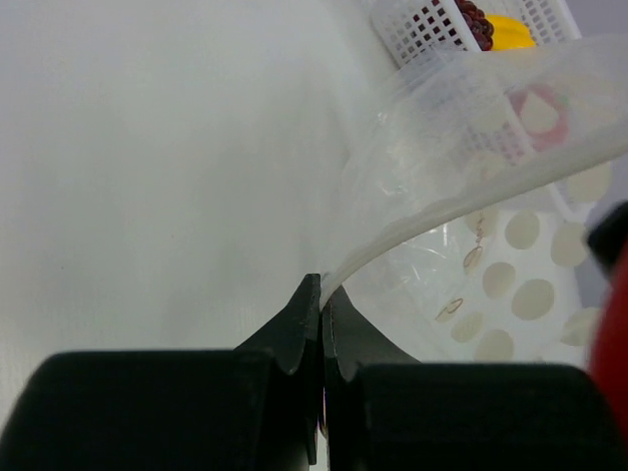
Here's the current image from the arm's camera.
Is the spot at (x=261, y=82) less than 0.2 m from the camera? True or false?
false
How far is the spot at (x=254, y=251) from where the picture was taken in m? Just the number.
0.307
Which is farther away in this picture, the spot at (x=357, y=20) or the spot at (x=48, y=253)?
spot at (x=357, y=20)
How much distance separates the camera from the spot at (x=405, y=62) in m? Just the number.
0.428
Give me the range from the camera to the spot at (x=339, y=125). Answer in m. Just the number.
0.381
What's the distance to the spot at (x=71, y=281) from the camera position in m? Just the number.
0.237
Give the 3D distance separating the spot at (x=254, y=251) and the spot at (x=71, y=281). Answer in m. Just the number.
0.124
